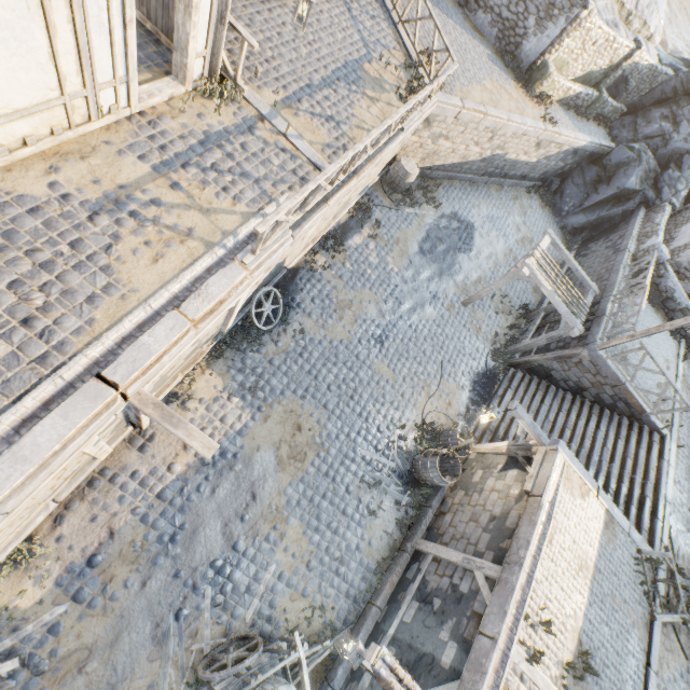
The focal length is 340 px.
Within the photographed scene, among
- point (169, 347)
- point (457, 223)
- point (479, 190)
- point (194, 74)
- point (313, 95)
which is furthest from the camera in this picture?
point (479, 190)

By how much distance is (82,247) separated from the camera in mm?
5270

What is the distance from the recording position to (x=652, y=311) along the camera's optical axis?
591 inches

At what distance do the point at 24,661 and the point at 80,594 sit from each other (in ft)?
3.41

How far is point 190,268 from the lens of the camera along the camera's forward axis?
19.2 feet

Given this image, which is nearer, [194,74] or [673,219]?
[194,74]

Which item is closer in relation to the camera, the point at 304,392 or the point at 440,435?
the point at 304,392

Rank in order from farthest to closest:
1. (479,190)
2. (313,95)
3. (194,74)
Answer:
1. (479,190)
2. (313,95)
3. (194,74)

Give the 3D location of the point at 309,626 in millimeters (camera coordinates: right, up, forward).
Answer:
(-801, -6448, 7891)

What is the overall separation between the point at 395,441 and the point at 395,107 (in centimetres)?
1033

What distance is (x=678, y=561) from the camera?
9.73 metres

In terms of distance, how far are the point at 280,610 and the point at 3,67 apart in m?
10.4

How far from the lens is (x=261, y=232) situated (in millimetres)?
5543

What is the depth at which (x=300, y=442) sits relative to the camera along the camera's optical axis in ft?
30.2

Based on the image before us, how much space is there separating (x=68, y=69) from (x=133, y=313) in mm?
3587

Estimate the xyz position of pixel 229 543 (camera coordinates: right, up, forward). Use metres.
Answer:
(-2.59, -4.44, 7.70)

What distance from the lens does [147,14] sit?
7066 millimetres

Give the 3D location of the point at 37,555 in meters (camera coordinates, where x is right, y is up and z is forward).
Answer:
(-5.44, -3.72, 6.09)

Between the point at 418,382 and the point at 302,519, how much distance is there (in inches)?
225

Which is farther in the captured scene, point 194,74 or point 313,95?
point 313,95

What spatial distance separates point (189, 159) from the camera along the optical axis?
6668 millimetres

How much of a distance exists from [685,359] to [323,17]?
18631 millimetres

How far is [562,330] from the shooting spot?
12367 mm
